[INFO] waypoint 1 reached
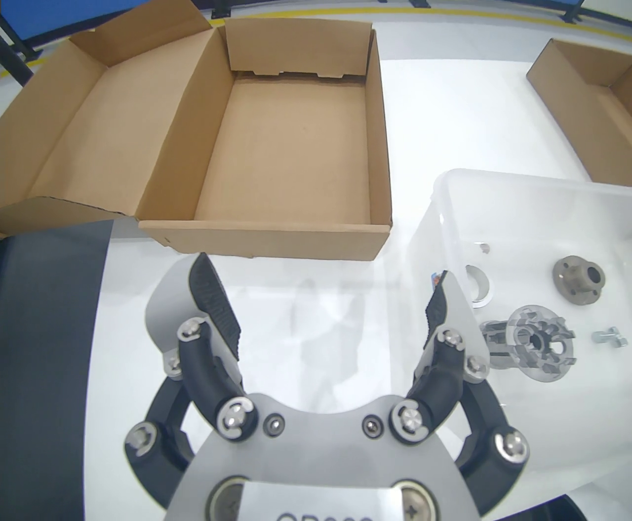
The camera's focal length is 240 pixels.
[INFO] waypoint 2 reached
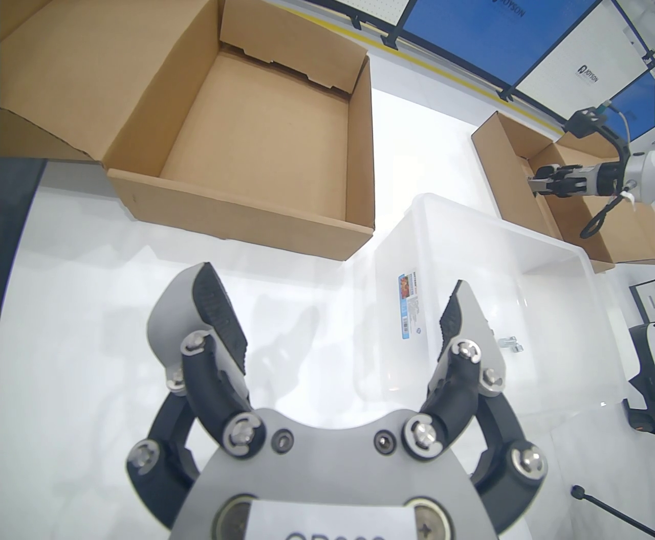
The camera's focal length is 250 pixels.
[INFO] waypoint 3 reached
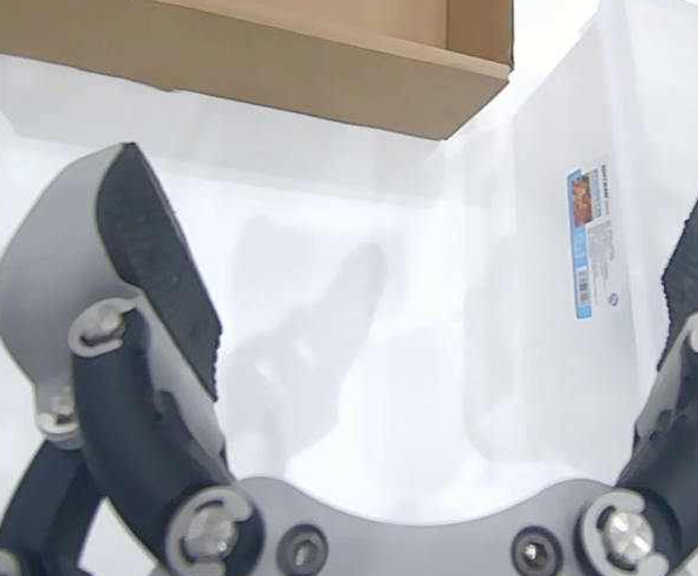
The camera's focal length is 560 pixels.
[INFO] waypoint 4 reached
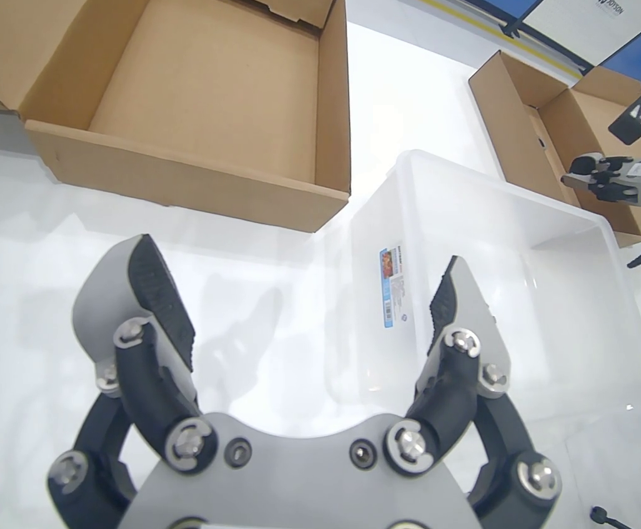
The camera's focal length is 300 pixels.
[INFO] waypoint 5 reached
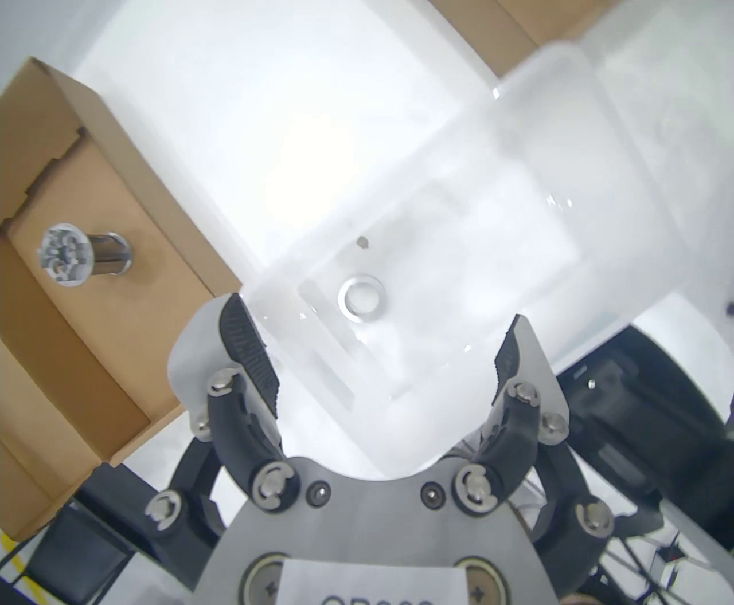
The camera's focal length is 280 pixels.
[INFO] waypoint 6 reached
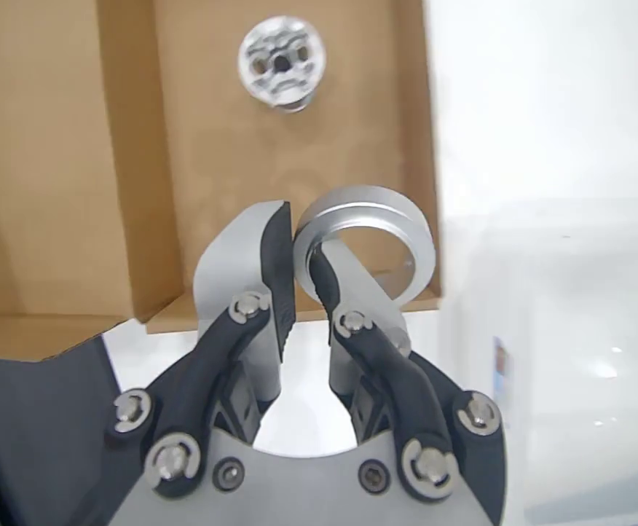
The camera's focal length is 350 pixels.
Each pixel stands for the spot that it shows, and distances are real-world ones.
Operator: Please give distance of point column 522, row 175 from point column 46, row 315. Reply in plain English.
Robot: The 3D distance between point column 522, row 175 and point column 46, row 315 comes to 40.5 centimeters.
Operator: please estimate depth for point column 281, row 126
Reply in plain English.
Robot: In camera coordinates, point column 281, row 126 has a depth of 28.2 centimeters.
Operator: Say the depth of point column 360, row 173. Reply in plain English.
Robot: The estimated depth of point column 360, row 173 from the camera is 28.8 centimeters.
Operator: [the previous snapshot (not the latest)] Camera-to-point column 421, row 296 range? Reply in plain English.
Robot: Seen from the camera, point column 421, row 296 lies at a depth of 28.7 centimeters.
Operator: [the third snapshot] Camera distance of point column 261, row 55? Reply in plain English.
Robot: Looking through the camera, point column 261, row 55 is about 20.2 centimeters away.
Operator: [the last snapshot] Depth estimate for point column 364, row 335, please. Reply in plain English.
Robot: The depth of point column 364, row 335 is 9.1 centimeters.
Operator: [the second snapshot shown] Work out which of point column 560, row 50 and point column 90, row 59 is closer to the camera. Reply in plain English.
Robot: Of point column 560, row 50 and point column 90, row 59, the lower depth value goes to point column 90, row 59.
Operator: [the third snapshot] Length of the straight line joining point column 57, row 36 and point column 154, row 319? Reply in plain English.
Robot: A straight line from point column 57, row 36 to point column 154, row 319 would be 17.1 centimeters long.
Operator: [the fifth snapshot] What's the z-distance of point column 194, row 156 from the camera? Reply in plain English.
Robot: The distance from the camera to point column 194, row 156 is 26.5 centimeters.
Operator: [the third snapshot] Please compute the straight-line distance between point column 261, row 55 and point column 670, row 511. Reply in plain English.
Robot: The distance from point column 261, row 55 to point column 670, row 511 is 18.9 centimeters.
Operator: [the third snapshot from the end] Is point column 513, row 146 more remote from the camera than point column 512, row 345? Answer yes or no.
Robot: yes
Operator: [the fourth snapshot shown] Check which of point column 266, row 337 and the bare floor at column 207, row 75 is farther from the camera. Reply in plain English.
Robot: Of point column 266, row 337 and the bare floor at column 207, row 75, the one with the larger depth is the bare floor at column 207, row 75.
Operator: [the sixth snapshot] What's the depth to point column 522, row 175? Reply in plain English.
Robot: Seen from the camera, point column 522, row 175 lies at a depth of 29.4 centimeters.
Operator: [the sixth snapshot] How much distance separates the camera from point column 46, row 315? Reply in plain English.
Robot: From where the picture was taken, point column 46, row 315 is about 25.8 centimeters away.
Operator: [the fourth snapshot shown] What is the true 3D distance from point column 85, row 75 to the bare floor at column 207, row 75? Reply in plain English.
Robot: Straight-line distance, point column 85, row 75 to the bare floor at column 207, row 75: 12.0 centimeters.
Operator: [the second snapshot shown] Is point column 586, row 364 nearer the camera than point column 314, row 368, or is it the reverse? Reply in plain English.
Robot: Point column 586, row 364 and point column 314, row 368 differ in depth, and the closer of them is point column 314, row 368.
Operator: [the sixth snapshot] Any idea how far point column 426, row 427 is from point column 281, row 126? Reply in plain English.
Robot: The distance from point column 426, row 427 to point column 281, row 126 is 26.2 centimeters.
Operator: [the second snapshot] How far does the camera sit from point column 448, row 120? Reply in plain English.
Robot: The distance between the camera and point column 448, row 120 comes out to 49.8 centimeters.
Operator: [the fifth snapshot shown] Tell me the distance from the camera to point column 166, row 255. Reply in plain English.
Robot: From the lens, point column 166, row 255 is about 28.1 centimeters away.
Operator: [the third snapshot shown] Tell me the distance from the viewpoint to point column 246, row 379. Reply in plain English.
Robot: The camera sees point column 246, row 379 at a depth of 23.4 centimeters.
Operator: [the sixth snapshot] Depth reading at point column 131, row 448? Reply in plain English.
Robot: Looking through the camera, point column 131, row 448 is about 6.6 centimeters away.
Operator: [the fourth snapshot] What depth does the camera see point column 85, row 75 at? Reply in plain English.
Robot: The range from the camera to point column 85, row 75 is 20.4 centimeters.
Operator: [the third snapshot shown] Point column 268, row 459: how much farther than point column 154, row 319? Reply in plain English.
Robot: From the viewpoint, point column 268, row 459 is farther than point column 154, row 319 by approximately 14.4 centimeters.
